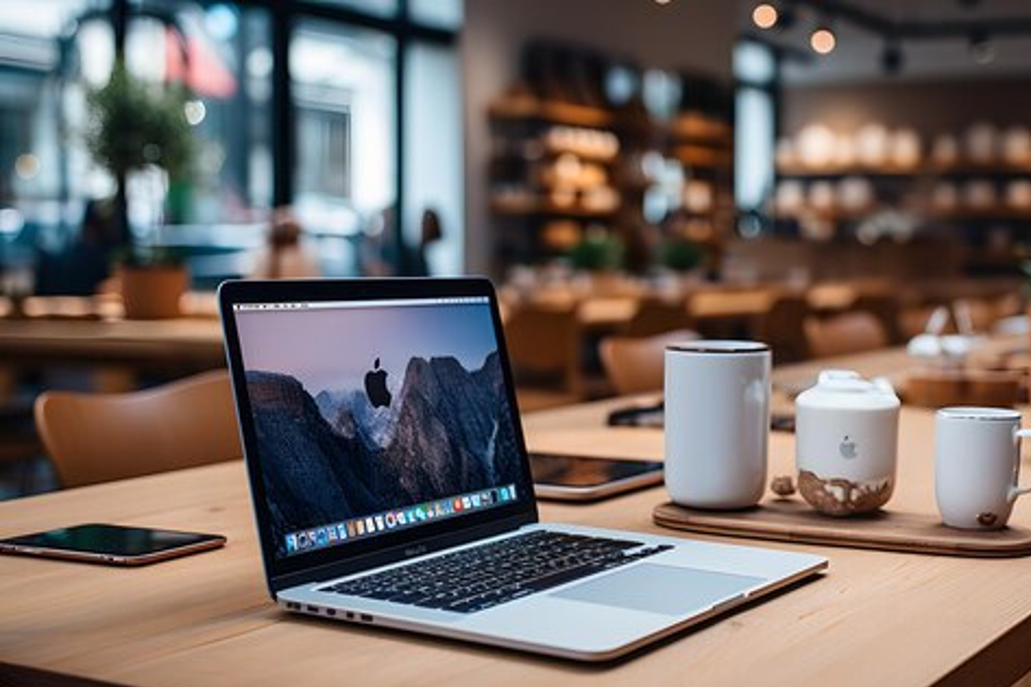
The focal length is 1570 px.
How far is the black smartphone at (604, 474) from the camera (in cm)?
169.5
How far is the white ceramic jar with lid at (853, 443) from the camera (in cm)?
144.6
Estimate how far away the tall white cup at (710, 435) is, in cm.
146.4
